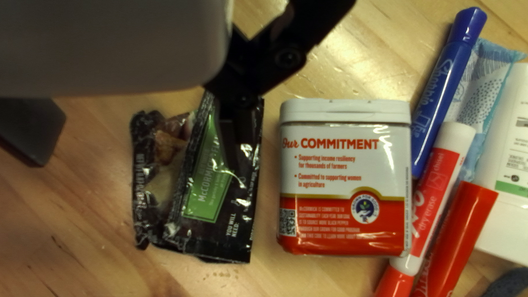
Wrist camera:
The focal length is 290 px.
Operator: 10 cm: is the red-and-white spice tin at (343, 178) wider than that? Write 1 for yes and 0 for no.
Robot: 0
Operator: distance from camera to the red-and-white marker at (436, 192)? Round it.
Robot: 17 cm
